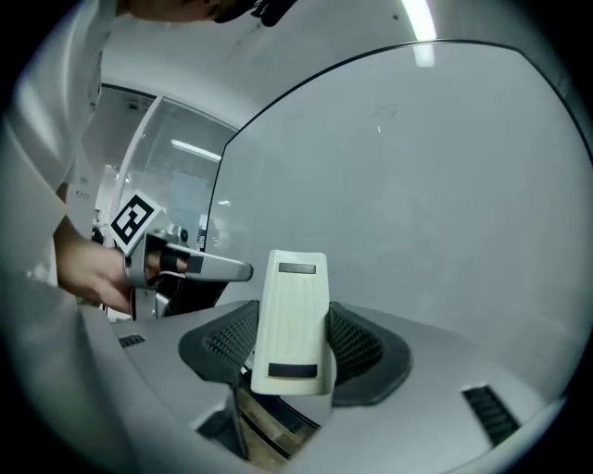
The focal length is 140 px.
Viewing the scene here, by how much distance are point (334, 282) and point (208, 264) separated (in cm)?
17.2

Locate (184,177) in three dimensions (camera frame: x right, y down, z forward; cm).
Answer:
(-102.4, -54.0, 100.9)

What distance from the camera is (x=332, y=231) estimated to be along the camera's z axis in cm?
21.6

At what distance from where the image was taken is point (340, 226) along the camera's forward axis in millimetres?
208

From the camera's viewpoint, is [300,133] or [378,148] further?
[300,133]

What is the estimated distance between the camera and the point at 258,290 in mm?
315

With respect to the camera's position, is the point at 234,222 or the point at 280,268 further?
the point at 234,222

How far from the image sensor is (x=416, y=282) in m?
0.14

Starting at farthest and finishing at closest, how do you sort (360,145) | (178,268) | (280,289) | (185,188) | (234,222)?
1. (185,188)
2. (234,222)
3. (360,145)
4. (178,268)
5. (280,289)

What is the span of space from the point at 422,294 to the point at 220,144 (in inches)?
69.78

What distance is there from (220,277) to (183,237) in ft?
0.33

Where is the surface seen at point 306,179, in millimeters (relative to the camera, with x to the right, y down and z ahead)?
(16, -112, 261)

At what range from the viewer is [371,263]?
0.17 m

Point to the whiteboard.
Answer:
(445, 186)

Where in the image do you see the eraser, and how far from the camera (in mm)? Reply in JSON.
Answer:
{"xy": [292, 319], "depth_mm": 90}

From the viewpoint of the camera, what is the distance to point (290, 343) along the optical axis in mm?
81

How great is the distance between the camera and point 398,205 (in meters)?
0.16

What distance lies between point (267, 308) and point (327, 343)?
1.93 inches

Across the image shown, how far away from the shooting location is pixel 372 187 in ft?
0.59
